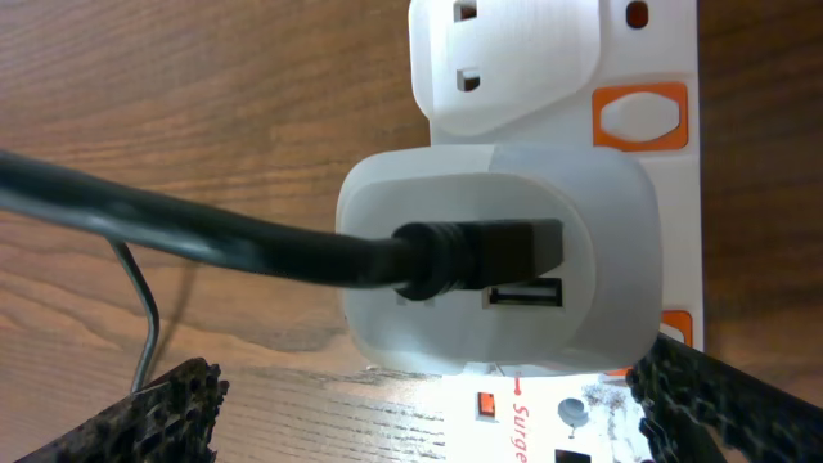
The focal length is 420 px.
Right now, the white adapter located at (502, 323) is 30 mm from the gripper tips.
